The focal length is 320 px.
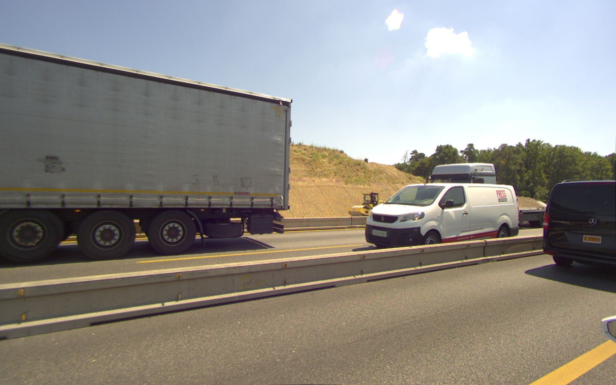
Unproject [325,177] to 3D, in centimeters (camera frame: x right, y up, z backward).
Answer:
(226, 249, -4851)

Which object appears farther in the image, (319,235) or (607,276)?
(319,235)

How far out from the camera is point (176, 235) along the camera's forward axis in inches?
365

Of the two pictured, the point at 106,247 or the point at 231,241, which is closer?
the point at 106,247

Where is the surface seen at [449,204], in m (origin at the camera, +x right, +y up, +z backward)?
(3.64, -0.25, -8.24)

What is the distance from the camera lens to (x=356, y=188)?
49.0 m

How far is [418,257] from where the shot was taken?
6.31 m

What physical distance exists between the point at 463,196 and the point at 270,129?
574 cm

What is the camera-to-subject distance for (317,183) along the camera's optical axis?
4574cm

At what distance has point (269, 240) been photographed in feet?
31.1

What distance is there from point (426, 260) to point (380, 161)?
6492 cm

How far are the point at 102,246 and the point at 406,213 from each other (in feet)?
24.8

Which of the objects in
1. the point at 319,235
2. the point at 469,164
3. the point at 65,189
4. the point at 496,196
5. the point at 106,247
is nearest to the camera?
the point at 65,189

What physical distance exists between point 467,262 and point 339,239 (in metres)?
4.01

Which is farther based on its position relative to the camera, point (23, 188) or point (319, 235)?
point (319, 235)

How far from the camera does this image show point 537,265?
22.3 ft

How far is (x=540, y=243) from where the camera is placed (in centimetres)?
610

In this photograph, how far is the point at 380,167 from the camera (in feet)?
219

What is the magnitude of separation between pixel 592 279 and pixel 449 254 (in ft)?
7.94

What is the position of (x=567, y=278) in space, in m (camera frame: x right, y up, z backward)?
(4.75, -1.48, -5.84)

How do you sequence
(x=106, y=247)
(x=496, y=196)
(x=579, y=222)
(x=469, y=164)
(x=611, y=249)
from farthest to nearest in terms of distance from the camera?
(x=469, y=164) → (x=496, y=196) → (x=106, y=247) → (x=579, y=222) → (x=611, y=249)

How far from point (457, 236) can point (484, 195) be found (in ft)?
5.73

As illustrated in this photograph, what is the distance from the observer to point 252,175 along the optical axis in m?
8.26
